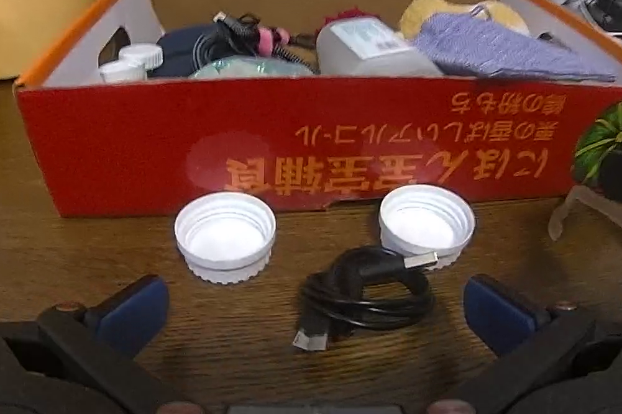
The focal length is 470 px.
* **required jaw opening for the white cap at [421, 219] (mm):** 40
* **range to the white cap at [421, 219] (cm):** 19.3
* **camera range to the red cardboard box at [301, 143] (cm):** 18.6
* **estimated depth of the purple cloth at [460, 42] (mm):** 263
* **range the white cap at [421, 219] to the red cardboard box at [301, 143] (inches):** 2.4
